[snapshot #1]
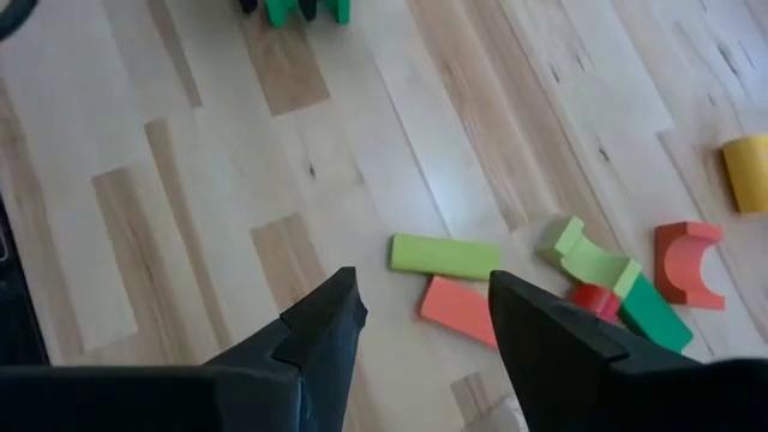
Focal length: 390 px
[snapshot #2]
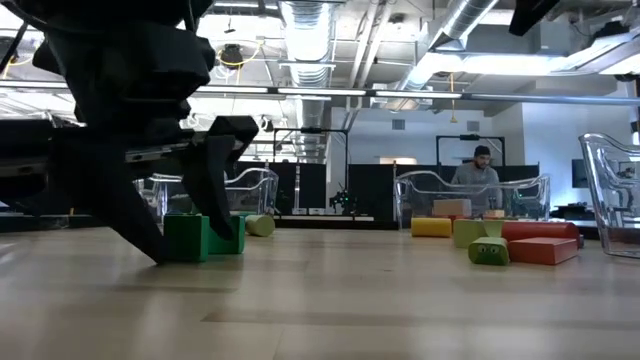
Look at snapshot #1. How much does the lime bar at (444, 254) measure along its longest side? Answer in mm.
~78 mm
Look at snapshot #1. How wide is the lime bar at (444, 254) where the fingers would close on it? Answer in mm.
~25 mm
